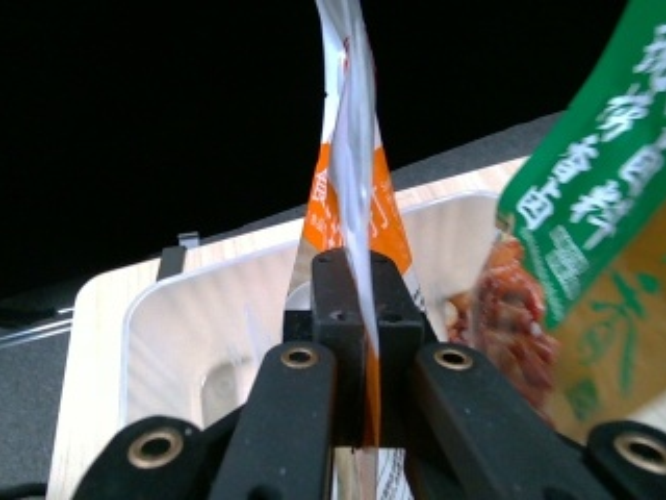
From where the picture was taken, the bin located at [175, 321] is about 27.2 centimeters away.
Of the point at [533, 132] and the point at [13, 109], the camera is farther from the point at [533, 132].
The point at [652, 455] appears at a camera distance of 5.6 centimeters.
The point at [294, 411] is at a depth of 5.9 centimeters.
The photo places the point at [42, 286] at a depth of 101.4 centimeters.
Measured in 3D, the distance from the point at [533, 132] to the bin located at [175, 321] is 123.5 centimeters.
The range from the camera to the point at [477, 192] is 28.0 centimeters.
